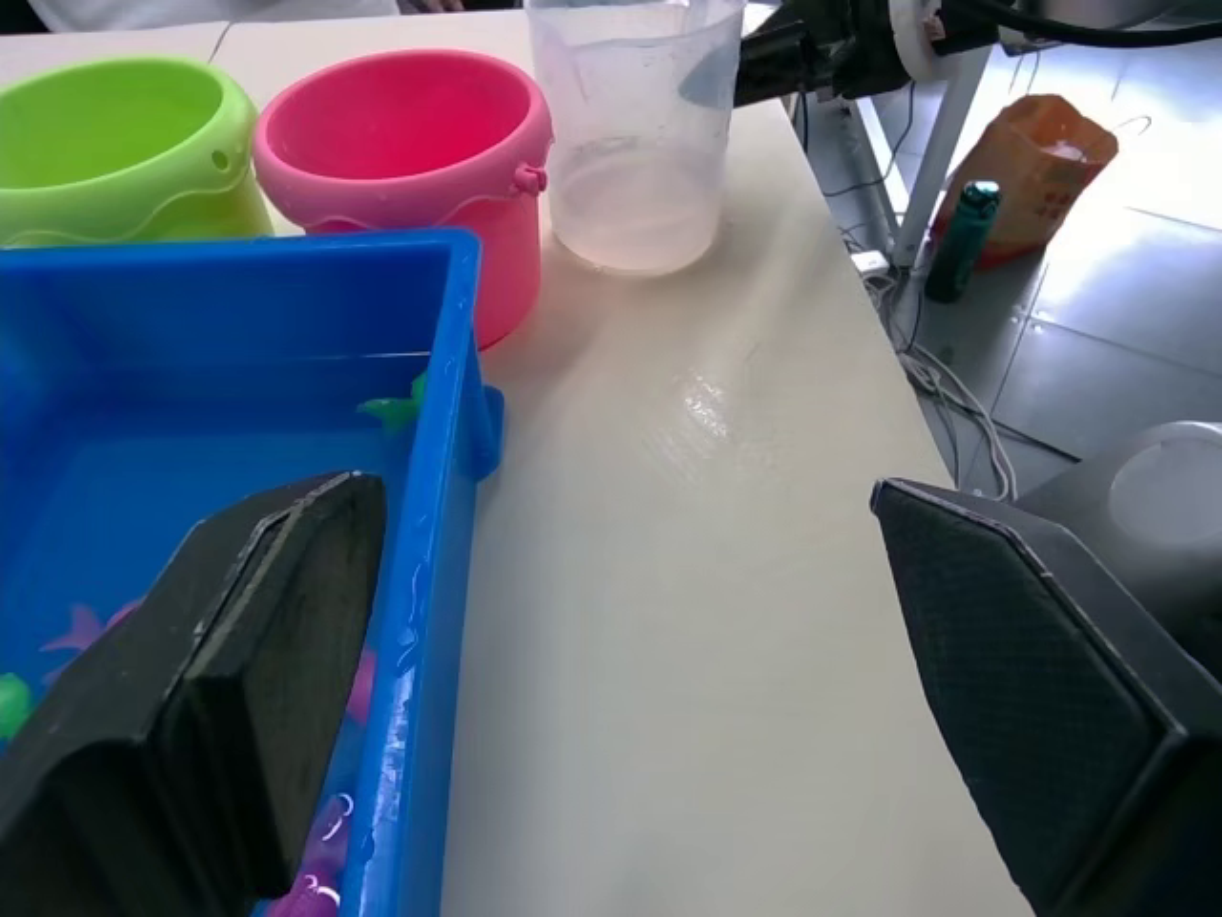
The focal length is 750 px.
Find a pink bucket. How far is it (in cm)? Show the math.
Position in the image: (401, 138)
Opposite edges: (306, 79), (538, 234)
Size in the image = √((538 - 306)² + (234 - 79)²) = 279 px
Real size ≈ 12.3 cm
Distance = focal length × real size / size in the image = 750 × 12.3 / 279 = 33.1 cm
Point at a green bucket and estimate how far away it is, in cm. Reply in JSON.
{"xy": [111, 180], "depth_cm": 27.6}
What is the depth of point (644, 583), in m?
0.267
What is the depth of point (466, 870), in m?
0.206
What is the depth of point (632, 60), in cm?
30.7
